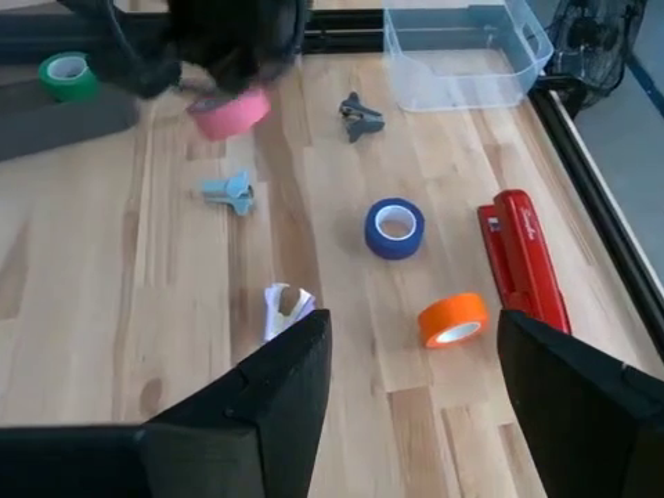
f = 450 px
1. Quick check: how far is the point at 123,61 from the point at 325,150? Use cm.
27.3cm
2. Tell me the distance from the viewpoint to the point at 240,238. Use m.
0.474m
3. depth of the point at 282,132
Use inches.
21.8in
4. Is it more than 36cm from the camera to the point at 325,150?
yes
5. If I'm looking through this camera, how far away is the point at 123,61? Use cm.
29.7cm
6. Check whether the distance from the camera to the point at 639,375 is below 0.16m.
yes
